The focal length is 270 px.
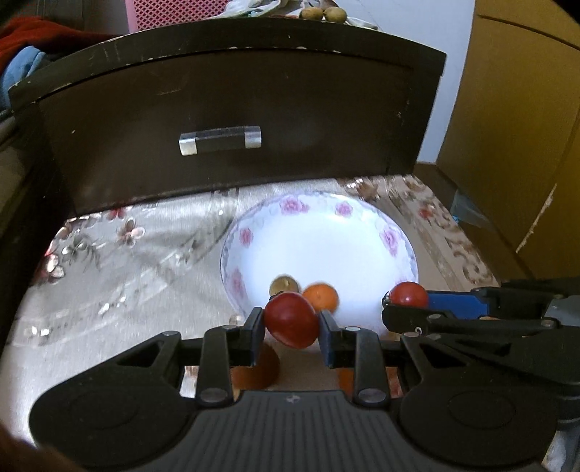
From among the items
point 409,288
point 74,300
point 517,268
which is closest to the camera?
point 409,288

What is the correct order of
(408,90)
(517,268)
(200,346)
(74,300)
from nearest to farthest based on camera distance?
1. (200,346)
2. (74,300)
3. (408,90)
4. (517,268)

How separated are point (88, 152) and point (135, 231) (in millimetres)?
117

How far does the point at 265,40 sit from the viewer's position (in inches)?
7.91

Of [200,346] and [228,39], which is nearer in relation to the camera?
[200,346]

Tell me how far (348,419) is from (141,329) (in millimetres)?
220

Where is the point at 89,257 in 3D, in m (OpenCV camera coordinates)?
(-0.239, 0.007, 0.252)

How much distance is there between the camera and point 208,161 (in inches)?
11.40

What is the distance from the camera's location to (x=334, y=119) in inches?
11.21

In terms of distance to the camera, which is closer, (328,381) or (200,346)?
(200,346)

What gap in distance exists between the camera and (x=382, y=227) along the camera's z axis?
0.882ft

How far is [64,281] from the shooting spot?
0.738 feet

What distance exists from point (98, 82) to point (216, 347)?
0.943 ft

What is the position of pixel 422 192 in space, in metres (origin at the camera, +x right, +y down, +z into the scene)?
(0.192, -0.086, 0.357)

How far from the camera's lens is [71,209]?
0.276 metres

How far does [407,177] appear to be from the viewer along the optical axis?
360 millimetres

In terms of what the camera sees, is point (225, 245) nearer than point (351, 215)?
Yes

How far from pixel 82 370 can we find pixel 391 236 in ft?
1.075

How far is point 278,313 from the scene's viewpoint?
13.8 cm

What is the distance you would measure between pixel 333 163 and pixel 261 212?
0.123 metres

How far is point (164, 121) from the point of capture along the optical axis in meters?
0.240

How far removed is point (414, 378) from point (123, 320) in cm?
24.3

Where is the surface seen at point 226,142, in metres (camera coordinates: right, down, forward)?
(-0.070, -0.115, 0.263)
